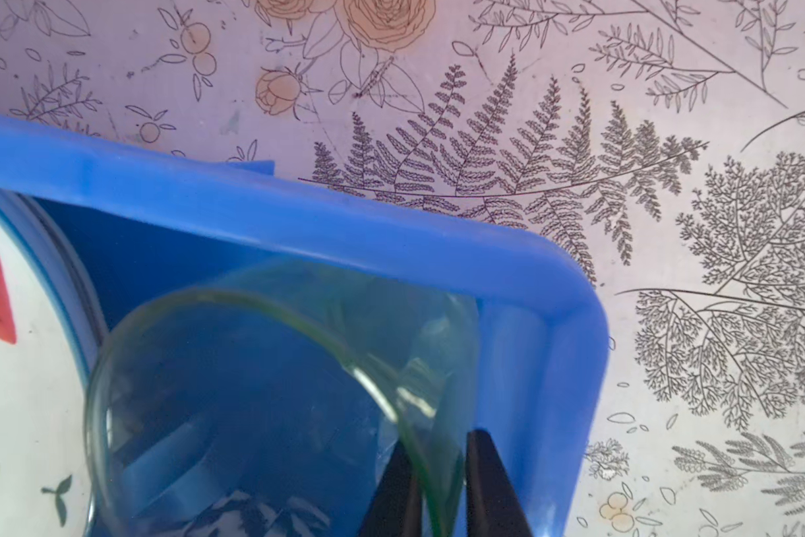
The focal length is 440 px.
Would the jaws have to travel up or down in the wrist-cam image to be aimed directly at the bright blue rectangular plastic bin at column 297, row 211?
up
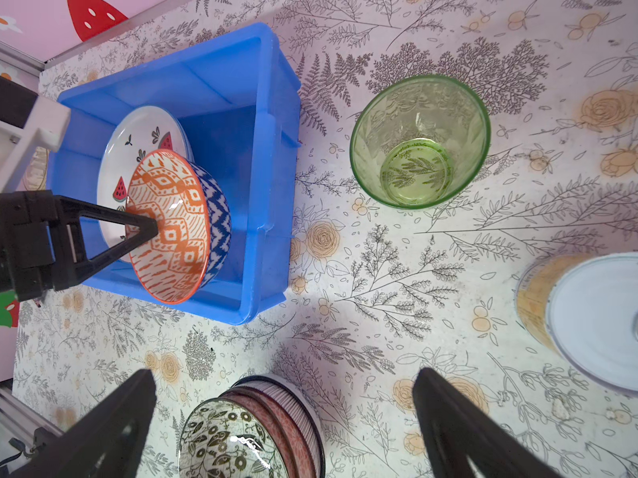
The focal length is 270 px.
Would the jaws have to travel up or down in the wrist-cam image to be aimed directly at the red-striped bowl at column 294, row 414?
down
